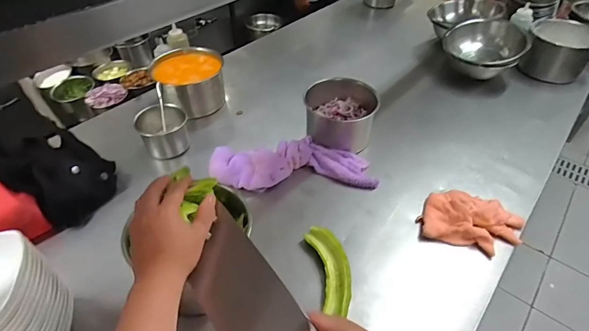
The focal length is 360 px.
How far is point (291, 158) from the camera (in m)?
0.78
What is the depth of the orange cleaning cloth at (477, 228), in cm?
69.2
